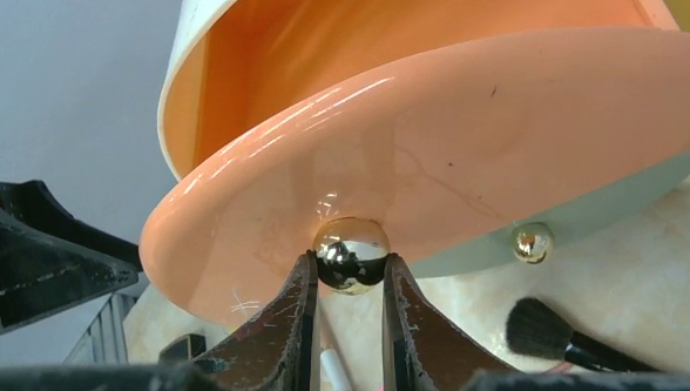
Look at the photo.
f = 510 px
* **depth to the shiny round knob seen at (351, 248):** 14 centimetres
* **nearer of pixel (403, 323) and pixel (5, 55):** pixel (403, 323)
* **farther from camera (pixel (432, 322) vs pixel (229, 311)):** pixel (229, 311)
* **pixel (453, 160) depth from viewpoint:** 13 centimetres
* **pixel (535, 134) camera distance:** 12 centimetres
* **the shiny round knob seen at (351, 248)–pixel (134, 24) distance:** 53 centimetres
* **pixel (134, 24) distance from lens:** 57 centimetres
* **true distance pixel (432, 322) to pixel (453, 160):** 5 centimetres
